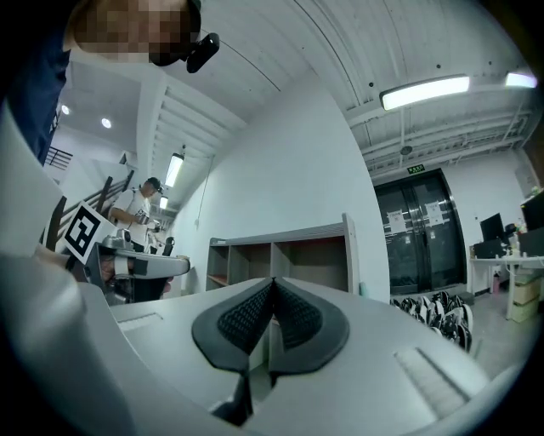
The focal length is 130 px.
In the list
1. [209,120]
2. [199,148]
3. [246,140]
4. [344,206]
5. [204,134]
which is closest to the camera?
[344,206]

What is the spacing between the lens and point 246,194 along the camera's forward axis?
922 mm

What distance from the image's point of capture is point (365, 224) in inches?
14.91

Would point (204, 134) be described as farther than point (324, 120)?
Yes

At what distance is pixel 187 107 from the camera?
4.150 ft

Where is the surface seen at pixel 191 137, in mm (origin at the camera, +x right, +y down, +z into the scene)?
(-1403, -1274, 1762)

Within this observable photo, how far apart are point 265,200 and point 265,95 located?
143.4 cm

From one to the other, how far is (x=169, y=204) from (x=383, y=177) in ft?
20.82

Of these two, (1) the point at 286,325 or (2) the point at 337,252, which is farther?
(2) the point at 337,252

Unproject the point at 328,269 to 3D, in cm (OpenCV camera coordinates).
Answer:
(18.8, 19.8, 41.4)

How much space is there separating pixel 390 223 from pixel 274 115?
2953 millimetres

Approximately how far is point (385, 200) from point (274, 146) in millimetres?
2923

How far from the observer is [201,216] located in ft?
5.14

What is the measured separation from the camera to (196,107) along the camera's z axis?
51.32 inches

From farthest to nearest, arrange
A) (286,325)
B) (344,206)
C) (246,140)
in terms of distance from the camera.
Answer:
1. (246,140)
2. (344,206)
3. (286,325)

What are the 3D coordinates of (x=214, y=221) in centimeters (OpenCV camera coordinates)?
(-59.7, 8.5, 120.3)

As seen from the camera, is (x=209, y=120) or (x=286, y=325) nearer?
(x=286, y=325)

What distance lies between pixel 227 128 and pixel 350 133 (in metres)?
1.87

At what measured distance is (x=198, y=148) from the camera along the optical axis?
6.566 ft

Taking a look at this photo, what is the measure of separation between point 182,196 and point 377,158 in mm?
4994

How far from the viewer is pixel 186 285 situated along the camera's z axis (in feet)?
4.65

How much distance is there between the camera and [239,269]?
64.7 cm

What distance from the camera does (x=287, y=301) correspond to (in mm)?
82
